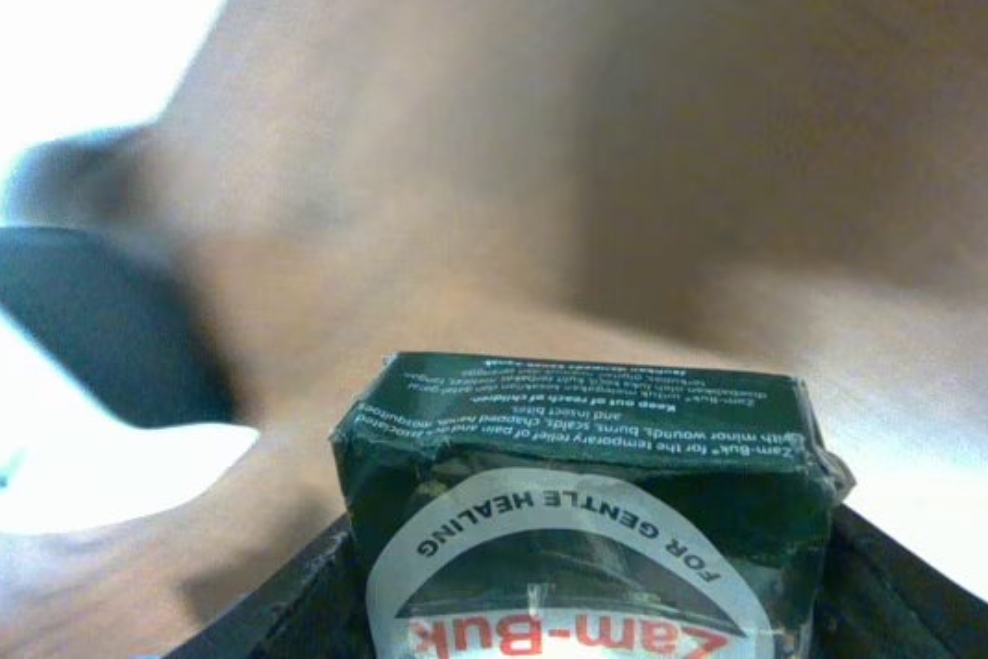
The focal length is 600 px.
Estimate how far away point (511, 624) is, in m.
0.08
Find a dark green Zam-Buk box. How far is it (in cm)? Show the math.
Location: (591, 500)
Opposite edges: (348, 506), (835, 506)
Span in pixels = 835 − 348 = 487 px
Physical span ≈ 5.9 cm
Depth = focal length × physical span ÷ span in pixels = 600 × 5.9 ÷ 487 = 7.3 cm
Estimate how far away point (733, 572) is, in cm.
7.1
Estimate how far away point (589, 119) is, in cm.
17.3
